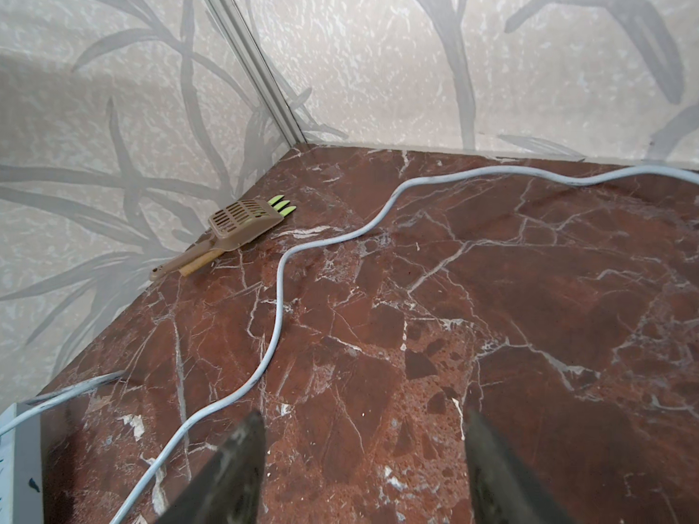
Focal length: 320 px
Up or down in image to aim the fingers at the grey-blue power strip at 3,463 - down
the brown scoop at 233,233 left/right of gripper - left
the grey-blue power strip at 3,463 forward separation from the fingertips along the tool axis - 12.5 centimetres
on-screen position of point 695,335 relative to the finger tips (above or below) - above
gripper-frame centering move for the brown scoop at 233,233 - left 18.8 centimetres, down 10.2 centimetres
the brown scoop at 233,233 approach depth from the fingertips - 34.7 centimetres
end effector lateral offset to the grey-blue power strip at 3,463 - left 36.0 centimetres
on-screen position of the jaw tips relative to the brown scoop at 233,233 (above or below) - below
